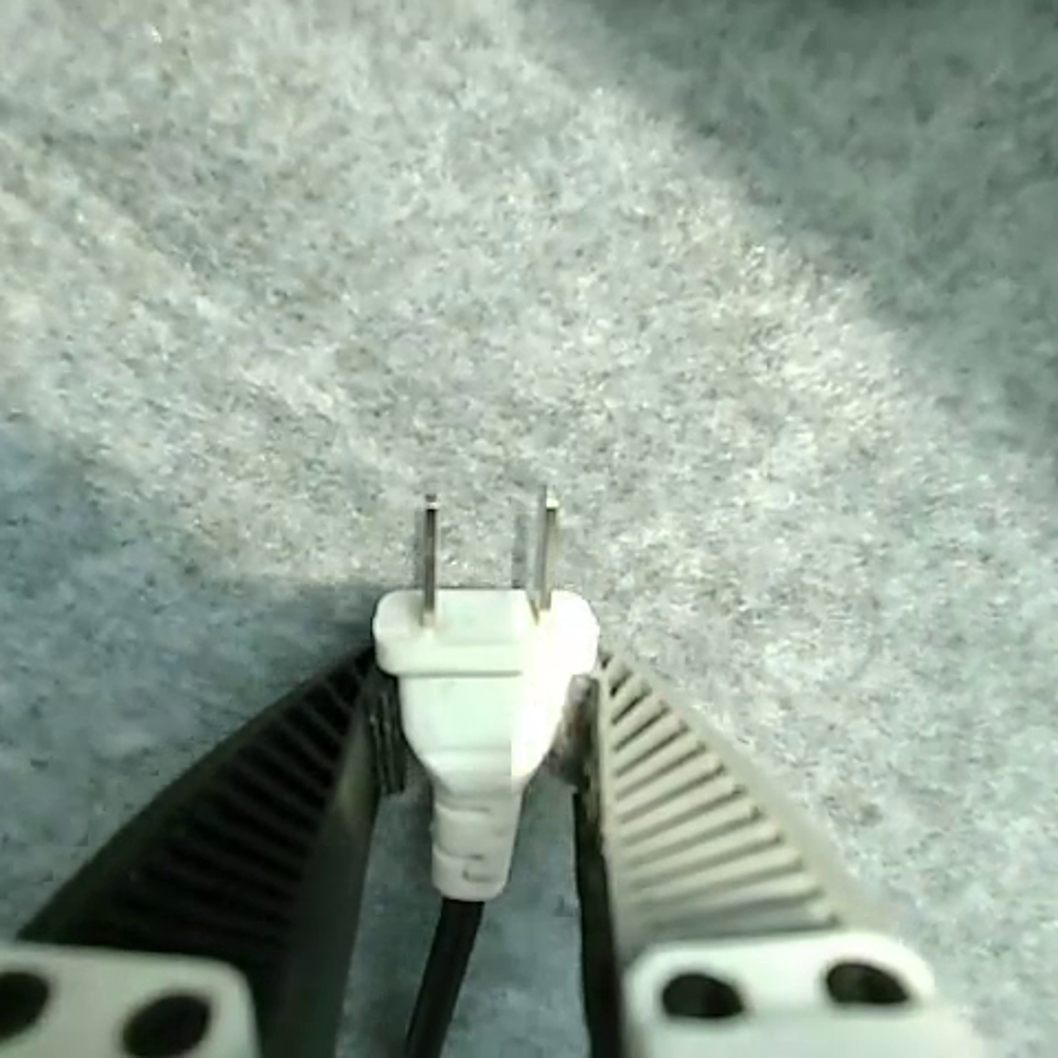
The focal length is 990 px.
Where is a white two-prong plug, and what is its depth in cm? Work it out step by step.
Position in the image: (483, 660)
Edges: (402, 713), (596, 663)
Size in the image = sqrt((596 - 402)**2 + (713 - 663)**2) = 200 px
Actual size ~ 2.4 cm
Depth = focal length * actual size / size in the image = 990 * 2.4 / 200 = 11.9 cm
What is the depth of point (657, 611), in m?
0.127
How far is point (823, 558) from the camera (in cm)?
12.5
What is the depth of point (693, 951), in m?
0.077
